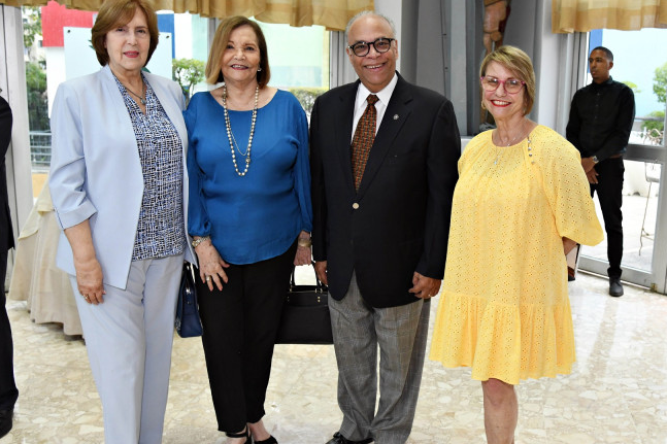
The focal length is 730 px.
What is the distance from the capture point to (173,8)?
442 centimetres

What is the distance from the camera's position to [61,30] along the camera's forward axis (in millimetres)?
4640

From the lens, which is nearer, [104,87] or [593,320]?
[104,87]

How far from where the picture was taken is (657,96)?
480 centimetres

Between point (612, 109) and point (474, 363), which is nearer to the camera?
point (474, 363)

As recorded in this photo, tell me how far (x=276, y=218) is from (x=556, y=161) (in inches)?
34.5

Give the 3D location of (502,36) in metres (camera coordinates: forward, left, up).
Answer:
(5.13, -1.18, 1.30)

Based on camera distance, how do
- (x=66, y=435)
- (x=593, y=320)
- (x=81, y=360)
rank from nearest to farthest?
(x=66, y=435) → (x=81, y=360) → (x=593, y=320)

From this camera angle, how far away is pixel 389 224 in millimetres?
2300

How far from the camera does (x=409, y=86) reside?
7.72 ft

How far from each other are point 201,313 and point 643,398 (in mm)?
1993

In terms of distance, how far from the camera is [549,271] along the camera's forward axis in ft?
6.73

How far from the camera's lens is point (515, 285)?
2037 mm

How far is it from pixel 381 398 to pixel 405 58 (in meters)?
3.30

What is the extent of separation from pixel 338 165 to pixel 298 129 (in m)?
0.19

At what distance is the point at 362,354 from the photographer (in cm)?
252

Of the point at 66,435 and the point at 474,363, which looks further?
the point at 66,435

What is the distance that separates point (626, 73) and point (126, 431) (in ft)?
13.5

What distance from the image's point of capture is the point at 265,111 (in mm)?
2339

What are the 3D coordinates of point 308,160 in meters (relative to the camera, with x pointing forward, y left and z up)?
(2.44, 0.08, 0.21)

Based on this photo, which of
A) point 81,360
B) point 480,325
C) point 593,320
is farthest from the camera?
point 593,320

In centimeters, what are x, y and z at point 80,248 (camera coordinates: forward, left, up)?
(216, 75, -8)

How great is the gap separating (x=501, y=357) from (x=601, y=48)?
3.46 m
